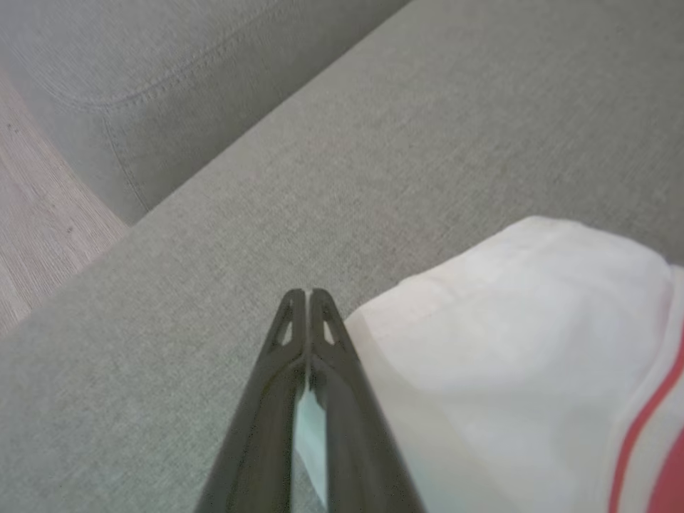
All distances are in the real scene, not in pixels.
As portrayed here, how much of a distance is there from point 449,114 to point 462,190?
45 mm

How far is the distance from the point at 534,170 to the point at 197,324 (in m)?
0.159

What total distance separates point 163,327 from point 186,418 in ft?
0.134

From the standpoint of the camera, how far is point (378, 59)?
20.8cm

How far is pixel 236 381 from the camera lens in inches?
5.09

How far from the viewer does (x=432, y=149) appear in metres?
0.168

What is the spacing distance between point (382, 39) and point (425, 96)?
0.063 m

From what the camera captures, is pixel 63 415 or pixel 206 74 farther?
pixel 206 74

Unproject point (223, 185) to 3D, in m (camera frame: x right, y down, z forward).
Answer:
(-0.063, -0.038, 0.181)

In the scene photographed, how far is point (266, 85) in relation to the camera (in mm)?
297

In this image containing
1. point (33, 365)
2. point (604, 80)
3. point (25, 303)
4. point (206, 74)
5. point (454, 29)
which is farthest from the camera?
point (25, 303)

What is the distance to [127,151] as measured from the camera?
0.867ft

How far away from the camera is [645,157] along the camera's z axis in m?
0.157

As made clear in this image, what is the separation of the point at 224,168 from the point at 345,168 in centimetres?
6.9

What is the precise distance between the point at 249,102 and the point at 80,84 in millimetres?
132

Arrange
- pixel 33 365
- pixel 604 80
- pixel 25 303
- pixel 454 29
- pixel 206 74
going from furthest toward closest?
pixel 25 303 → pixel 206 74 → pixel 454 29 → pixel 604 80 → pixel 33 365

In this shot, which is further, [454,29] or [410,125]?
[454,29]

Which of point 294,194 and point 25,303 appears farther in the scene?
point 25,303

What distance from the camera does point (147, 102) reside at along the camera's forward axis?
0.253 meters

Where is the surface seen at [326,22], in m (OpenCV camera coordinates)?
(-0.014, -0.204, 0.307)

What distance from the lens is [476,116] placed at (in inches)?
6.85

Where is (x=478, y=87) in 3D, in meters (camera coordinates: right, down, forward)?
(0.068, -0.084, 0.182)

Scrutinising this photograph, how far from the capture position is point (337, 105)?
0.194 m
